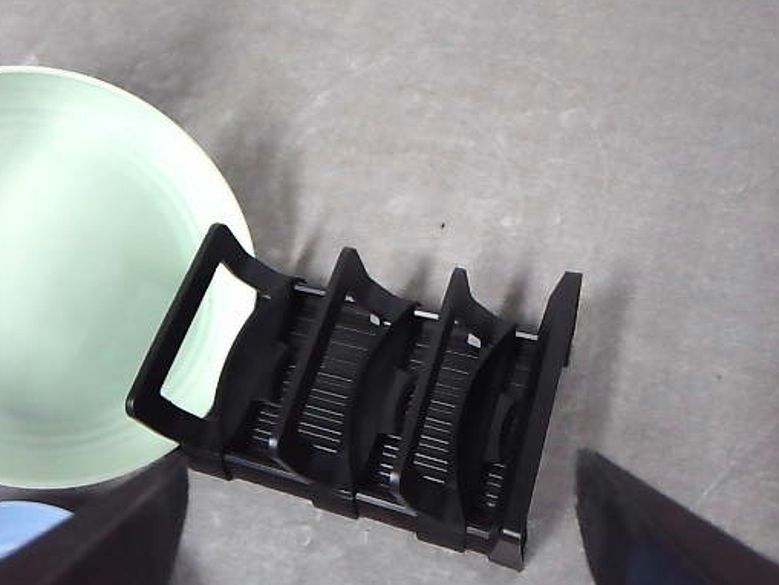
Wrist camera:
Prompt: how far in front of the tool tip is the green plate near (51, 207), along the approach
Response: 24.1 centimeters.

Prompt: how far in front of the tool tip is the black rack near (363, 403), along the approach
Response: 20.1 centimeters.

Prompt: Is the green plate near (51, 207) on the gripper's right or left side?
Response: Left.

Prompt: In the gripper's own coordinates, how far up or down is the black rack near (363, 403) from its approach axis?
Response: 9.7 centimeters down.

